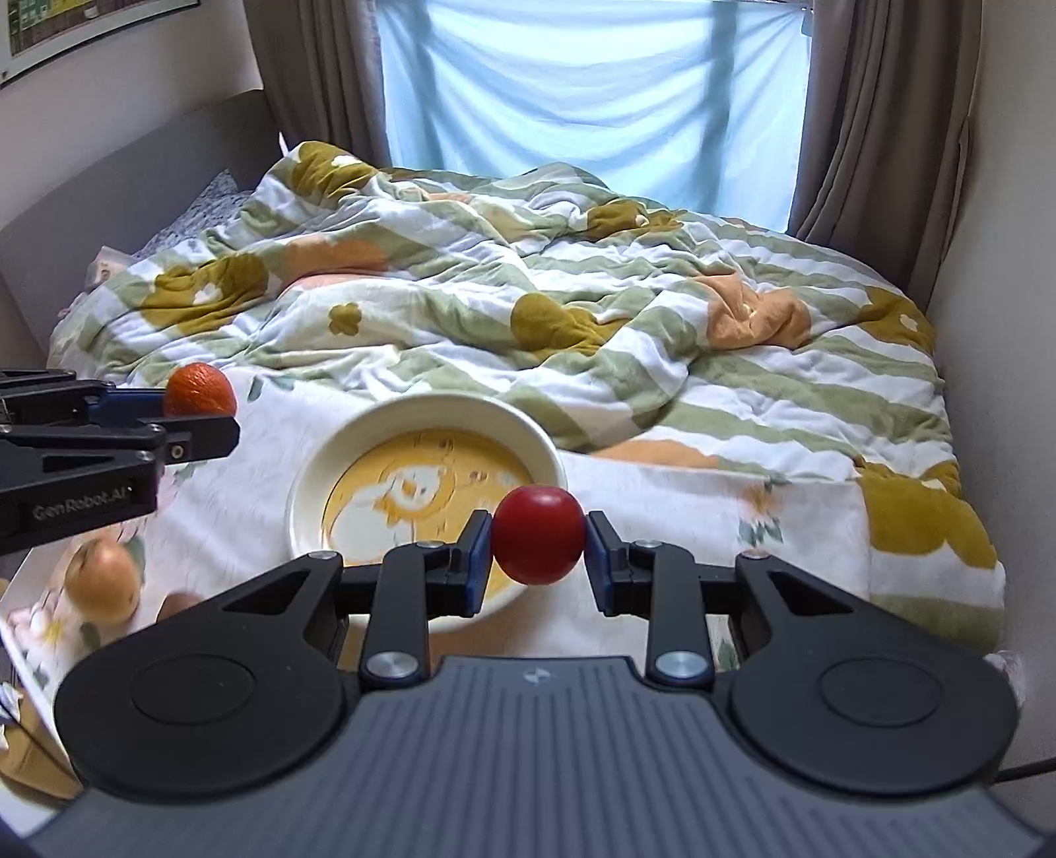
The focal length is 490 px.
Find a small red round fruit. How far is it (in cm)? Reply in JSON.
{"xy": [538, 535], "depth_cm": 12.6}
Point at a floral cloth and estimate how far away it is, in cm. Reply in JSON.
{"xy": [660, 501], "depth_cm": 34.9}
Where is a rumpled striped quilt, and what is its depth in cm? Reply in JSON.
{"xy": [528, 278], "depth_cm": 82.6}
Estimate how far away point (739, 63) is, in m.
0.98
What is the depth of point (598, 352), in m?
0.64
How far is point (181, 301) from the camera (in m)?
0.85
